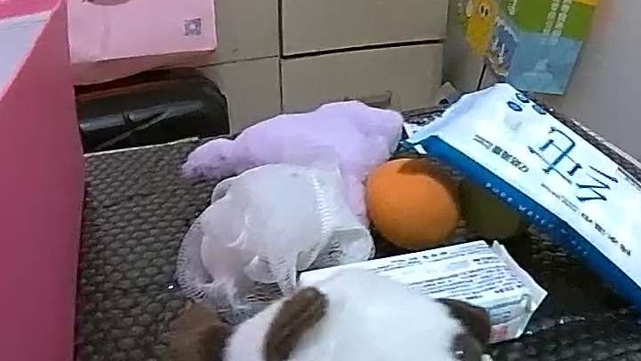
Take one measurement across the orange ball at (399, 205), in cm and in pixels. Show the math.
Real span ≈ 4.0 cm
Opposite edges: (368, 211), (456, 196)
Apparent span = sqrt((456 - 368)^2 + (211 - 196)^2) = 89 px
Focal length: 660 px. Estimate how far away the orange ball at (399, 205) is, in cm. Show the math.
Depth = focal length * real span / apparent span = 660 * 4.0 / 89 = 29.7 cm
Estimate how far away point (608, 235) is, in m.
0.266
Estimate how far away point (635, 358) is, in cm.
24.0
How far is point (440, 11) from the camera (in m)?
1.235
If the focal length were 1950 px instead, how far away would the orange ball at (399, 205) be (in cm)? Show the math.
Depth = focal length * real span / apparent span = 1950 * 4.0 / 89 = 87.6 cm
